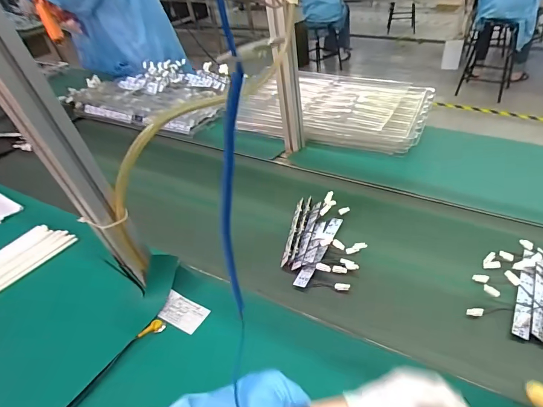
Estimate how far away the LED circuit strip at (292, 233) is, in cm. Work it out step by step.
Edges: (302, 197), (283, 268)
Real size ≈ 15.3 cm
Size in pixels = √((302 - 283)² + (268 - 197)²) = 73 px
Focal length ≈ 340 px
Distance from the camera = focal length · real size / size in pixels = 340 · 15.3 / 73 = 71.3 cm
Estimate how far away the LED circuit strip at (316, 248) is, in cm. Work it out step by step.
Edges: (335, 217), (295, 287)
Real size ≈ 15.9 cm
Size in pixels = √((335 - 295)² + (287 - 217)²) = 81 px
Distance from the camera = focal length · real size / size in pixels = 340 · 15.9 / 81 = 66.7 cm
